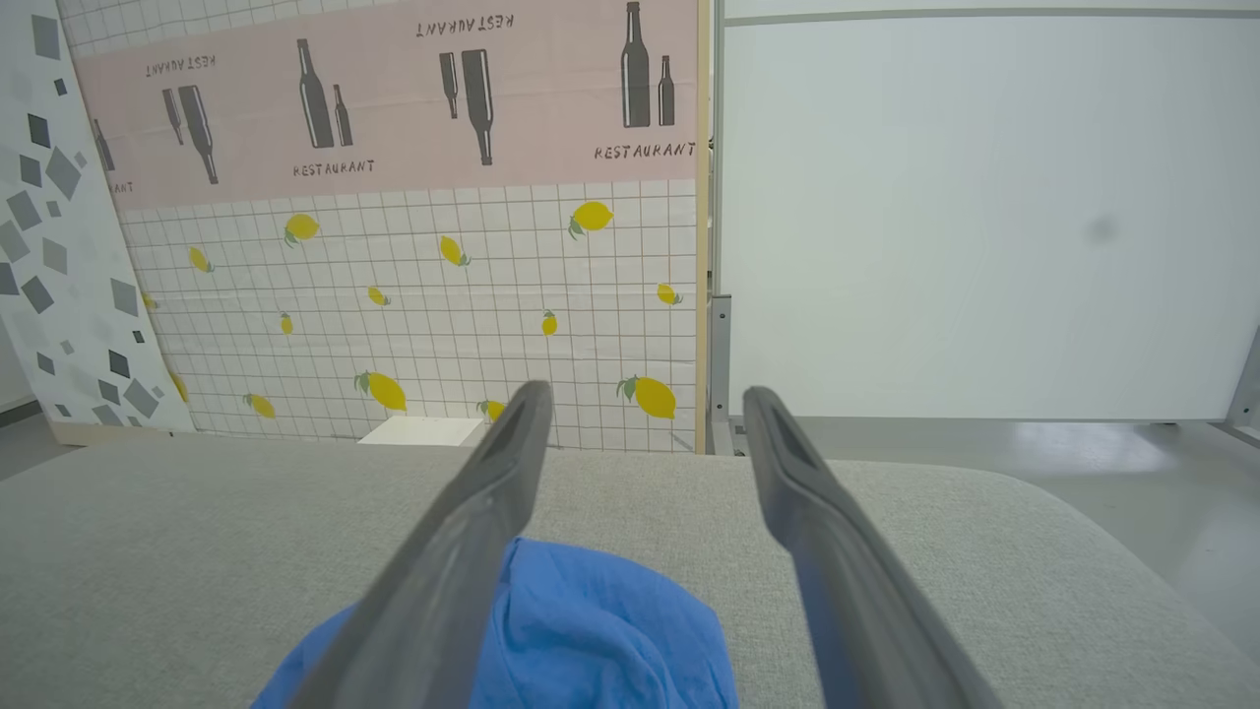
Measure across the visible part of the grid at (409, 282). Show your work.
True span ~ 47.2 cm
Opposite edges: (408, 192), (411, 413)
Span in the image = sqrt((411 - 408)**2 + (413 - 192)**2) = 221 px
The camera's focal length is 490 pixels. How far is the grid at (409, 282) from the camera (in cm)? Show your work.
Depth = focal length * true span / span in the image = 490 * 47.2 / 221 = 104.7 cm
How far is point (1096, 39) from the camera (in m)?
0.817
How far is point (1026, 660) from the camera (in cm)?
24.8
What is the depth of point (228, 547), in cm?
35.4
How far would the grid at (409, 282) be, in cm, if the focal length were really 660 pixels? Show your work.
Depth = focal length * true span / span in the image = 660 * 47.2 / 221 = 141.0 cm
